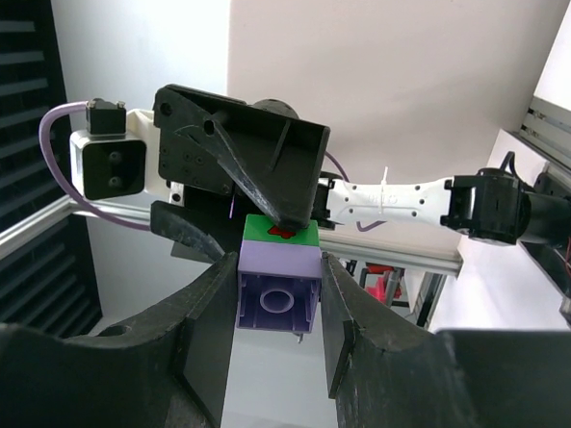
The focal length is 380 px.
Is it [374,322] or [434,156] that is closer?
[374,322]

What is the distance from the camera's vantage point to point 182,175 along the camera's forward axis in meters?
0.246

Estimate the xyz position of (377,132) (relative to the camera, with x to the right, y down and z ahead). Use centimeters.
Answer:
(18.1, -16.0, 73.5)

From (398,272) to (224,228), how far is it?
1.214 metres

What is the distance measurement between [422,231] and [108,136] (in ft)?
2.306

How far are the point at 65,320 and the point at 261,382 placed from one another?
2113 mm

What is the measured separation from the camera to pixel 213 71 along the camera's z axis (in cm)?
249.3

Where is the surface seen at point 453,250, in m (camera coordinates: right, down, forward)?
(0.367, 0.080, 0.817)

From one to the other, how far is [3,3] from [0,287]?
6.713 feet

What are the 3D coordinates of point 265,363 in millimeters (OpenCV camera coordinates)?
(-151, 1126, 2848)

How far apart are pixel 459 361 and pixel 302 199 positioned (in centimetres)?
13.2

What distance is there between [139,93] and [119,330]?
9.579 ft

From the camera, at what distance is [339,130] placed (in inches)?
29.29

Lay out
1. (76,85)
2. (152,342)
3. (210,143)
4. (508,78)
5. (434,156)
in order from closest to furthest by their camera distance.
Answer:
(152,342)
(210,143)
(508,78)
(434,156)
(76,85)

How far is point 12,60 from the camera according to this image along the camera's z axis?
8.781 ft

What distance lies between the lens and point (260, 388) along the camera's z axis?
271.0 cm

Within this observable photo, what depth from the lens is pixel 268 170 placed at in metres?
0.180

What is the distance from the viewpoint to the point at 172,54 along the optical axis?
8.192 ft

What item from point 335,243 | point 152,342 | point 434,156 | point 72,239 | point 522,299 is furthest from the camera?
point 72,239

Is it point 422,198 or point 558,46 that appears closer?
point 422,198

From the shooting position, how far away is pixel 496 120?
68.6 cm

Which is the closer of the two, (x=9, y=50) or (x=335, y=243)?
(x=335, y=243)

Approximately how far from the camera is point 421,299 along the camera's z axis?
1.029 metres
